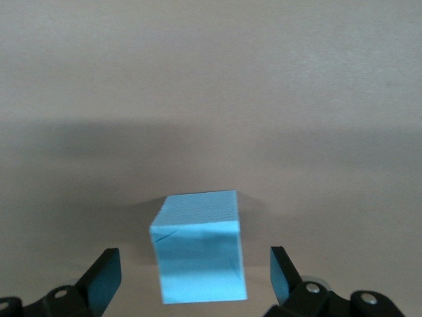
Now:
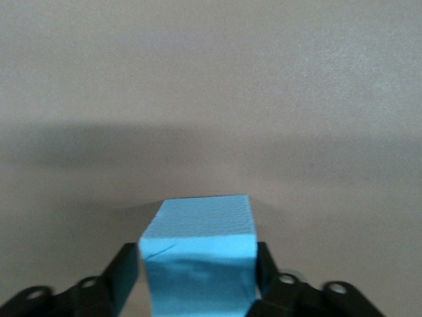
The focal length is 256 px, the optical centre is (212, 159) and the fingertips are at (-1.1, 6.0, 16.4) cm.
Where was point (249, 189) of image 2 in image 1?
[240, 183]
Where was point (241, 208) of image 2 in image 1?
[229, 201]
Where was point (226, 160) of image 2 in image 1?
[223, 156]
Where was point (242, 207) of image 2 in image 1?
[230, 200]
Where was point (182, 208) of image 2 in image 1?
[182, 202]
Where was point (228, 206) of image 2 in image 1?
[219, 200]
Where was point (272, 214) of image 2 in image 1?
[255, 206]
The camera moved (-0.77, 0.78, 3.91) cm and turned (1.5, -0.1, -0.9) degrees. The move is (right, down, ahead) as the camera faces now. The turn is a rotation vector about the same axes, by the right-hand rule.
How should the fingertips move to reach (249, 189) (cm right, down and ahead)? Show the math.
Same point in image 1: (240, 183)
Lens distortion: small
Without the rotation = (240, 183) rotated by (-1.5, 0.1, 0.9) degrees = (240, 190)
Parallax in x = 240 − 249 = -9 px, too small to triangulate
Depth ≈ 17.7 cm
Right of the camera = (x − centre x) × depth ÷ focal length = (249 − 212) × 17.7 ÷ 256 = 2.6 cm
Down from the camera = (y − centre y) × depth ÷ focal length = (189 − 159) × 17.7 ÷ 256 = 2.1 cm
From the fingertips = (right, down, depth) − fingertips = (2.6, 2.1, 17.7) − (-1.1, 6.0, 16.4) = (3.7, -3.9, 1.3) cm
Is that point where the fingertips would close? no
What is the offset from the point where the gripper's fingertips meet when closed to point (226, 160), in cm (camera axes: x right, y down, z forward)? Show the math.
Same point in image 1: (223, 156)
Lens distortion: small
Without the rotation = (223, 156) rotated by (-1.5, 0.1, 0.9) degrees = (223, 163)
Parallax in x = 223 − 226 = -3 px, too small to triangulate
Depth ≈ 17.4 cm
Right of the camera = (x − centre x) × depth ÷ focal length = (226 − 212) × 17.4 ÷ 256 = 1.0 cm
Down from the camera = (y − centre y) × depth ÷ focal length = (160 − 159) × 17.4 ÷ 256 = 0.1 cm
From the fingertips = (right, down, depth) − fingertips = (1.0, 0.1, 17.4) − (-1.1, 6.0, 16.4) = (2.1, -5.9, 1.0) cm
Is that point where the fingertips would close? no
